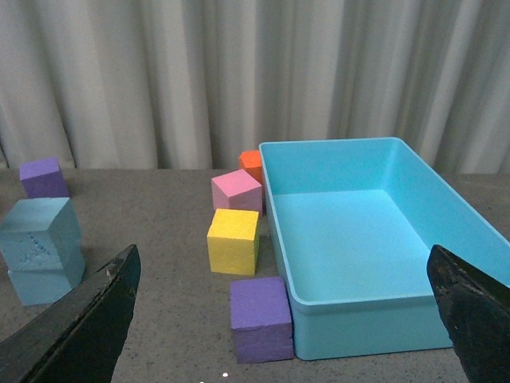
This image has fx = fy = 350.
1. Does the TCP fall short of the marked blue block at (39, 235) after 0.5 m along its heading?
No
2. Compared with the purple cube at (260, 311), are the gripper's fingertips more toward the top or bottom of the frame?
Top
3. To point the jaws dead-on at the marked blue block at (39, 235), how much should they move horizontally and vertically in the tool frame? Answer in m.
Left: 0.233 m, down: 0.173 m
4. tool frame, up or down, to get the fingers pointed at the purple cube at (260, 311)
Down
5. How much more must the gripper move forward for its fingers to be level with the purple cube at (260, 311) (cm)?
15.3 cm
